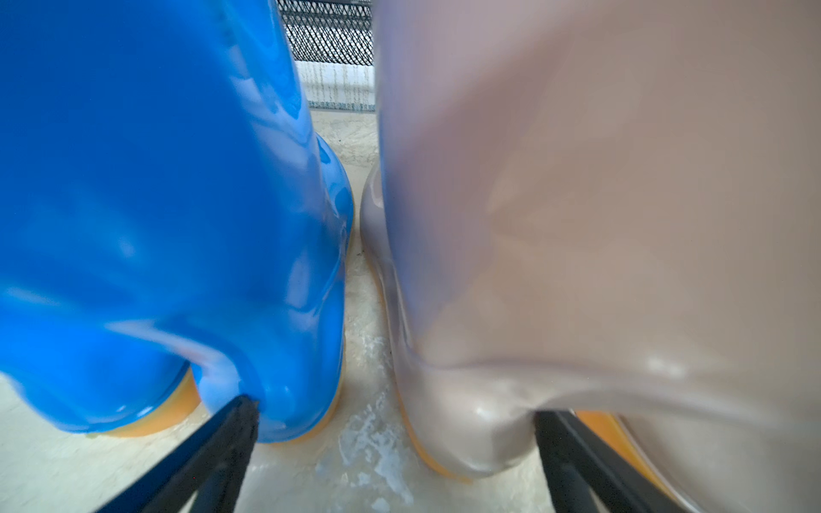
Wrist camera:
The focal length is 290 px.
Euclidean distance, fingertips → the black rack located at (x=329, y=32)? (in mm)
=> 398
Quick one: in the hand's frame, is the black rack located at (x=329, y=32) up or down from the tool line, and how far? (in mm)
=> 150 up
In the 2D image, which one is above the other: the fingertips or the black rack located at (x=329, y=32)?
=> the black rack located at (x=329, y=32)
